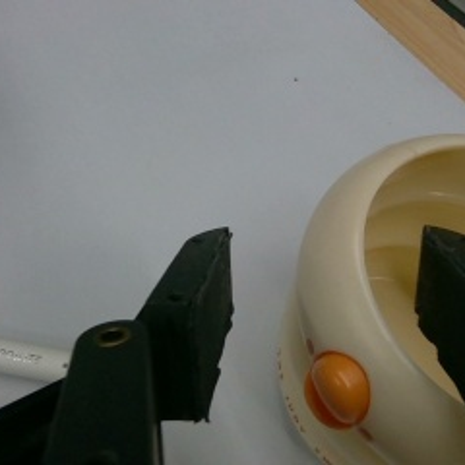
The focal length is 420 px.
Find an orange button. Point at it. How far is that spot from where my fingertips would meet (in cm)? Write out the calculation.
Where the fingertips would meet: pixel (323, 256), depth ≈ 11.2 cm
Orange button: pixel (338, 386), depth ≈ 9.8 cm
Forward = object depth - fingertip depth = 9.8 - 11.2 = -1.4 cm
Right of the fingertips ≈ 0.2 cm
Down from the fingertips ≈ 2.9 cm
Distance = √(forward² + right² + down²) = √((-1.4)² + 0.2² + 2.9²) = 3.2 cm
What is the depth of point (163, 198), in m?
0.220
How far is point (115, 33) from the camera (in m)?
0.286
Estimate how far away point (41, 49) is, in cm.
27.0
